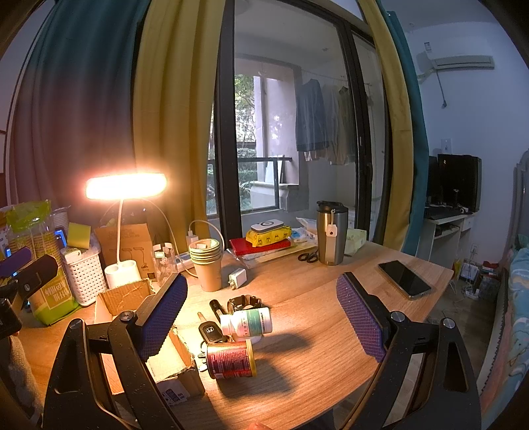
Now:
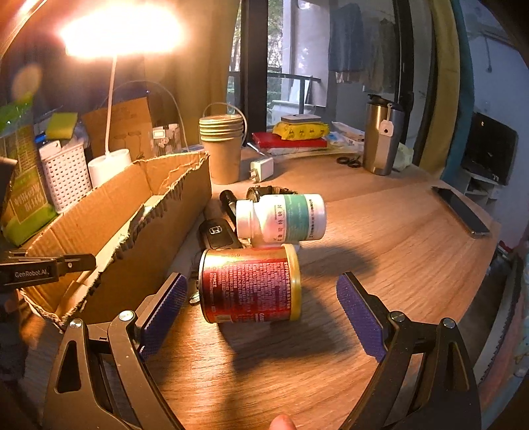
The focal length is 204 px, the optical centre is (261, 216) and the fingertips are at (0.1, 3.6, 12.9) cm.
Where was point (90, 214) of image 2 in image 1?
[109, 310]
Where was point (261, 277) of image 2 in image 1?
[234, 355]
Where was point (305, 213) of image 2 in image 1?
[258, 321]
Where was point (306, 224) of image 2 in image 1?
[260, 327]
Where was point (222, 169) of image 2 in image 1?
[208, 281]
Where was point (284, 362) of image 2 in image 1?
[253, 396]
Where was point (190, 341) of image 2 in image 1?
[203, 389]
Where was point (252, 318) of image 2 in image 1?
[233, 374]
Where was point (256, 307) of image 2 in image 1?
[234, 369]
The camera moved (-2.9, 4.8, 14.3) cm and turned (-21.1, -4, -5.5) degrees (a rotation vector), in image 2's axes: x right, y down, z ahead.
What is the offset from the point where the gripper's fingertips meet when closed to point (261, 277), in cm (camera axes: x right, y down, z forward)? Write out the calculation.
Same point in image 1: (234, 355)
Lens distortion: too large to triangulate
Depth ≈ 11.5 cm
Right of the camera = (x − centre x) × depth ÷ focal length = (261 − 261) × 11.5 ÷ 204 = 0.0 cm
Down from the camera = (y − centre y) × depth ÷ focal length = (277 − 216) × 11.5 ÷ 204 = 3.4 cm
Offset = (right, down, depth) − fingertips = (0.0, 3.4, 11.5) − (0.1, 3.6, 12.9) = (-0.1, -0.2, -1.4) cm
Between the fingers? yes
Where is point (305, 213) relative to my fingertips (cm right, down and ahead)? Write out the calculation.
Same point in image 1: (258, 321)
Lens distortion: too large to triangulate
Depth ≈ 16.5 cm
Right of the camera = (x − centre x) × depth ÷ focal length = (305 − 261) × 16.5 ÷ 204 = 3.6 cm
Down from the camera = (y − centre y) × depth ÷ focal length = (213 − 216) × 16.5 ÷ 204 = -0.2 cm
Offset = (right, down, depth) − fingertips = (3.6, -0.2, 16.5) − (0.1, 3.6, 12.9) = (3.5, -3.8, 3.6) cm
Between the fingers? no
